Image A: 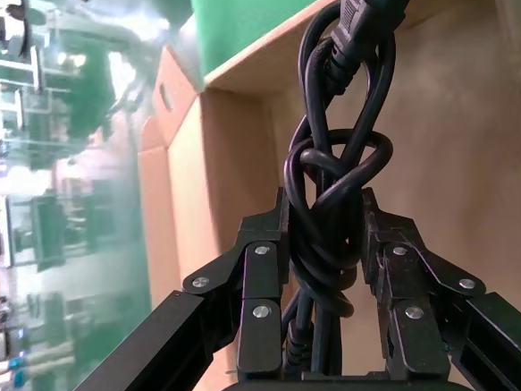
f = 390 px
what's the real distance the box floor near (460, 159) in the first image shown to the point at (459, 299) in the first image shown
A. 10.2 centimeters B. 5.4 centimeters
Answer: A
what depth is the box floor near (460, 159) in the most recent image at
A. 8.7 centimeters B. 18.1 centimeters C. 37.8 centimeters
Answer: B
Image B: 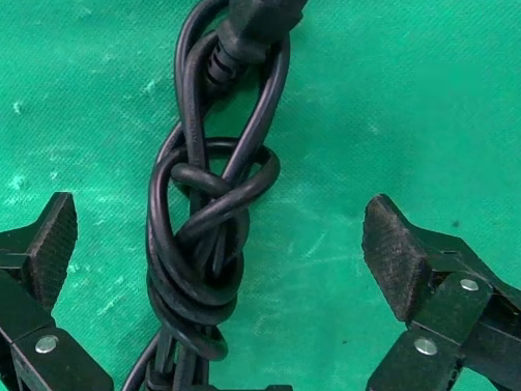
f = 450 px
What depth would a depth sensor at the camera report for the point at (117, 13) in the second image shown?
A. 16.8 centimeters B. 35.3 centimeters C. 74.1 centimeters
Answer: A
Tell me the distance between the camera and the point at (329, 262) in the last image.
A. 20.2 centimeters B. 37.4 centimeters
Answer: A
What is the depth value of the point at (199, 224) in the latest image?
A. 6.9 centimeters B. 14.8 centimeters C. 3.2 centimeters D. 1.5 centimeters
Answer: B
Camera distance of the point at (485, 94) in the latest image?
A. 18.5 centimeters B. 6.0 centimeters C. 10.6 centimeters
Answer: A
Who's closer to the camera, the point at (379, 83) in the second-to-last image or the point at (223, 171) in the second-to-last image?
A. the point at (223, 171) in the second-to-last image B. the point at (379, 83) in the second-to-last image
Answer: B
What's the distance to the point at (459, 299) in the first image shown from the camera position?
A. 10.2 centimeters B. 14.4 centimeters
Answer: A
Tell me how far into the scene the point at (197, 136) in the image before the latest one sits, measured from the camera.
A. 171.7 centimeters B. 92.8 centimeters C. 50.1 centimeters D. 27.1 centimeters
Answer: D
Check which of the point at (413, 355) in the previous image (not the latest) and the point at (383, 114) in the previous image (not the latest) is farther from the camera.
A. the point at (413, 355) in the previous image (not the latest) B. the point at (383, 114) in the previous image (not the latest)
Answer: B
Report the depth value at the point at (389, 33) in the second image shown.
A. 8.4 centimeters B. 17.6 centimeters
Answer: B
